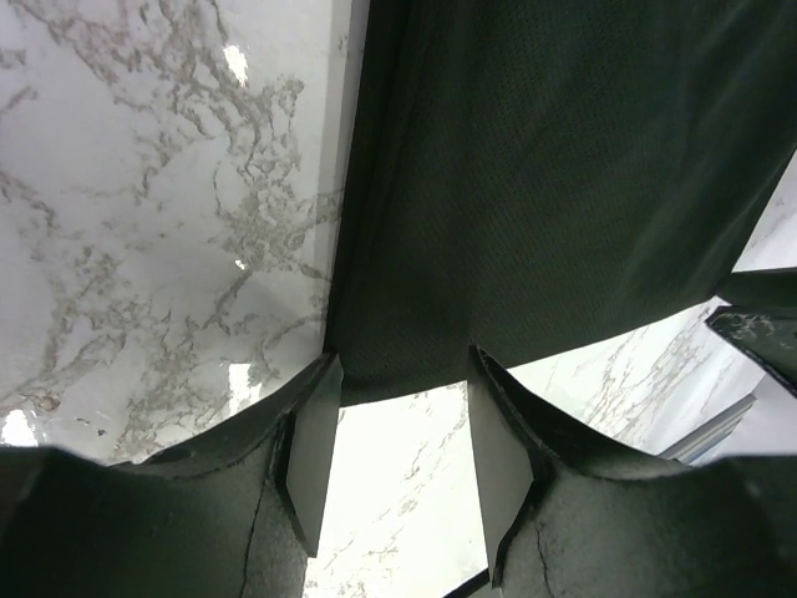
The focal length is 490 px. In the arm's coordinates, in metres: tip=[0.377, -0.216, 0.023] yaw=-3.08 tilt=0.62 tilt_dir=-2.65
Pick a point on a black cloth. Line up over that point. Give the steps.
Black cloth: at (568, 162)
Going straight down, the gripper lands at: (385, 346)
Error right in the picture ≈ 0.069 m
Error up in the picture ≈ 0.047 m
Picture right, in the arm's axes = (cos(yaw), sin(yaw)) = (cos(-3.08), sin(-3.08)) = (-0.998, -0.062)
Picture up, in the arm's axes = (-sin(yaw), cos(yaw)) = (0.062, -0.998)
Move = error right · picture right + error up · picture up = 0.069 · (-0.998, -0.062) + 0.047 · (0.062, -0.998) = (-0.066, -0.051) m
Goal = tip + move = (0.377, -0.216) + (-0.066, -0.051) = (0.311, -0.267) m
Distance to move = √((-0.066)² + (-0.051)²) = 0.083 m
Already lined up (within 0.02 m)? 0.083 ≥ 0.02, so no
